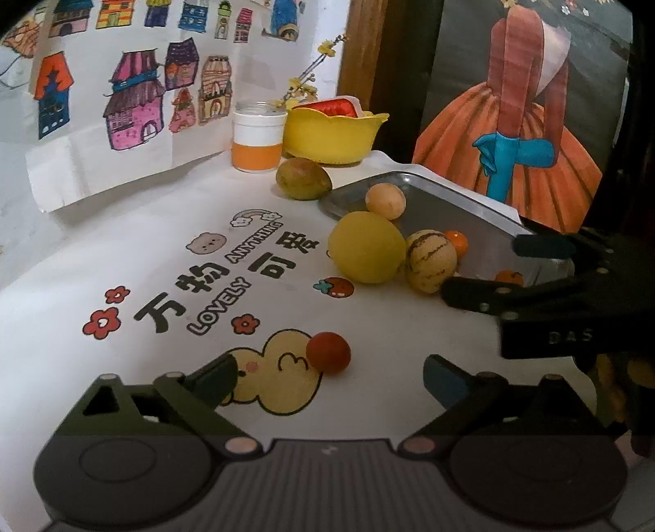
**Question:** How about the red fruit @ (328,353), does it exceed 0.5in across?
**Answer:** Yes

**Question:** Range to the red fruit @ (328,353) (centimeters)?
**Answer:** Depth: 16.7cm.

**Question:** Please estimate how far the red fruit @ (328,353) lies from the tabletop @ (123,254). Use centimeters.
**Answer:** ~21.1cm

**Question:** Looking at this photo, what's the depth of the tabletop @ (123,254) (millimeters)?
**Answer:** Its depth is about 232mm.

